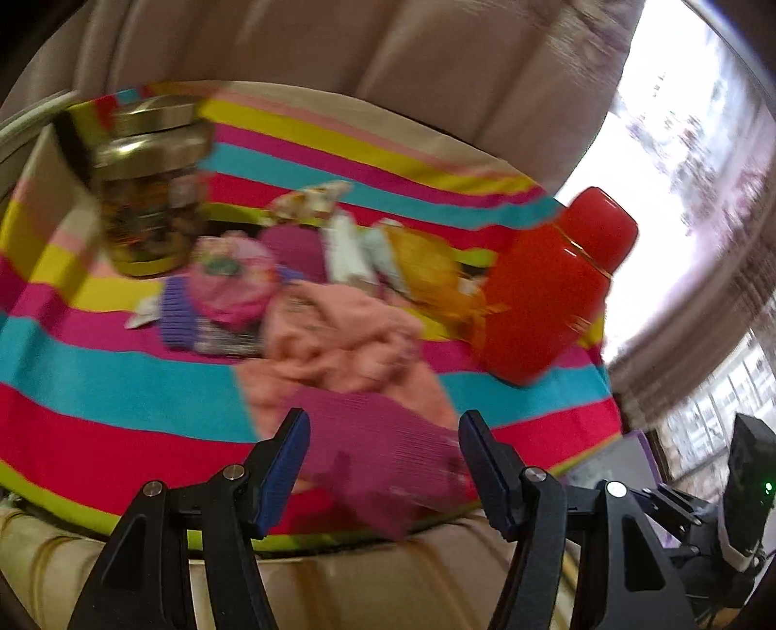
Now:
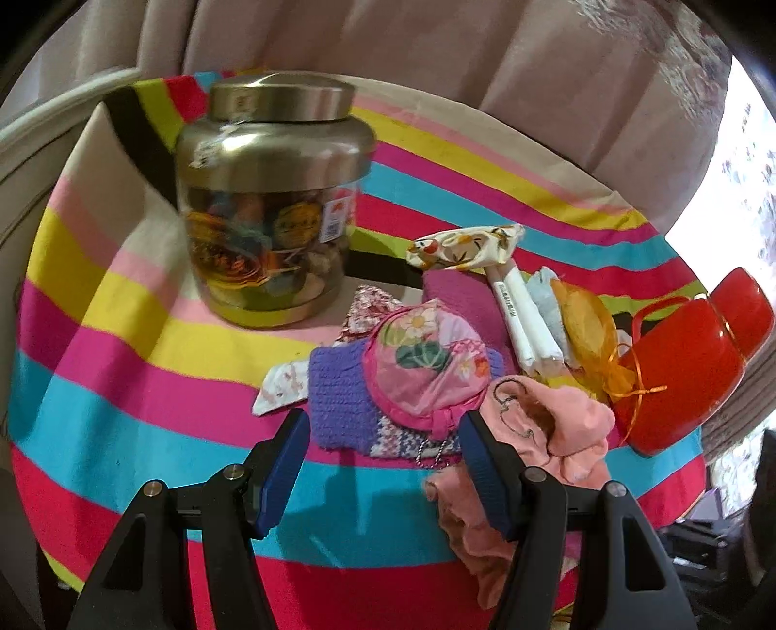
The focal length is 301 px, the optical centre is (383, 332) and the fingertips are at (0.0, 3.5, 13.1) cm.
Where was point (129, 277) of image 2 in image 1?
[62, 246]
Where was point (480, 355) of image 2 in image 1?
[272, 268]
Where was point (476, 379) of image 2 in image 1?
[264, 284]
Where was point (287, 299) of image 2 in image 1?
[160, 253]
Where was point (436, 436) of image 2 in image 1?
[235, 328]
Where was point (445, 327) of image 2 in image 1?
[242, 248]
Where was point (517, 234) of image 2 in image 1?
[341, 188]
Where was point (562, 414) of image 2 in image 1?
[330, 304]
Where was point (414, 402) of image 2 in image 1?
[215, 300]
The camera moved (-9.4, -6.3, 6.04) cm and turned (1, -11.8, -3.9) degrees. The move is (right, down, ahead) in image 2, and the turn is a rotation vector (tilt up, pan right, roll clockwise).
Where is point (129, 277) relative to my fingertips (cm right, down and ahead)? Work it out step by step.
Same point in image 1: (62, 246)
Lens distortion: too large to triangulate
Depth by eye ≈ 16.1 cm
Right of the camera ≈ -19.0 cm
Down from the camera ≈ -4.1 cm
From the fingertips = (right, down, depth) − fingertips = (-19.0, -4.1, 16.1) − (0.0, 3.5, 13.1) = (-19.0, -7.6, 3.0) cm
Between the fingers? no
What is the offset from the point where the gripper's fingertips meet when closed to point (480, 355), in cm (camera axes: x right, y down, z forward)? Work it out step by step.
Same point in image 1: (272, 268)
Lens distortion: too large to triangulate
Depth by eye ≈ 16.7 cm
Right of the camera ≈ 5.6 cm
Down from the camera ≈ 1.4 cm
From the fingertips = (right, down, depth) − fingertips = (5.6, 1.4, 16.7) − (0.0, 3.5, 13.1) = (5.6, -2.1, 3.6) cm
Between the fingers? no
